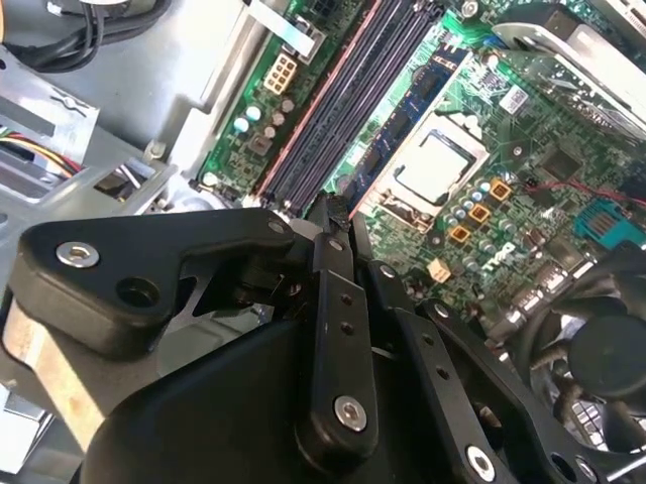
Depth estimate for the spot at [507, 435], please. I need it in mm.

approx. 87 mm

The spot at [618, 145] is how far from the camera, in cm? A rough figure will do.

approx. 23 cm

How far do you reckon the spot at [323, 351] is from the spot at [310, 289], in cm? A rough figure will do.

approx. 3 cm

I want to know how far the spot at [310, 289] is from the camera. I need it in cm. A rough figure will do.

approx. 10 cm

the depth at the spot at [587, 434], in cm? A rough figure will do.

approx. 19 cm

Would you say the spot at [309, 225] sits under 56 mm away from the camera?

no

